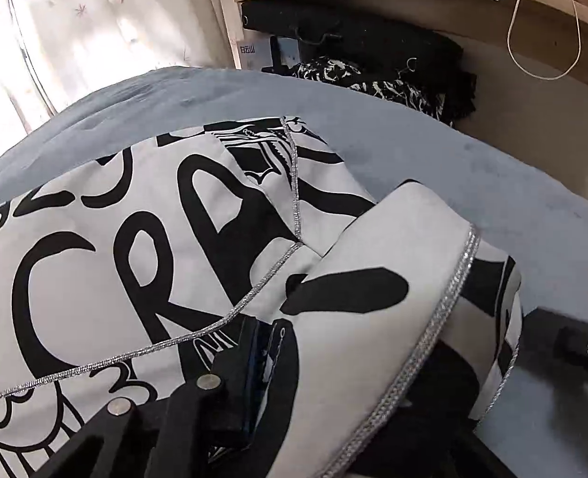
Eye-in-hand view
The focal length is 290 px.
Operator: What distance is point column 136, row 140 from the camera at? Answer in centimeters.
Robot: 34.7 cm
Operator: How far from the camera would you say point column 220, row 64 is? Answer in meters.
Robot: 0.991 m
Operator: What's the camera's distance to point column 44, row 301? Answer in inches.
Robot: 3.9 in
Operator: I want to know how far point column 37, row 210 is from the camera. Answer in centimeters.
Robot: 13.7 cm
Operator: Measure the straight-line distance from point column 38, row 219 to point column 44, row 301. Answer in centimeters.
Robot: 7.0 cm
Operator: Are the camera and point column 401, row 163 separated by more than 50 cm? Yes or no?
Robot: no
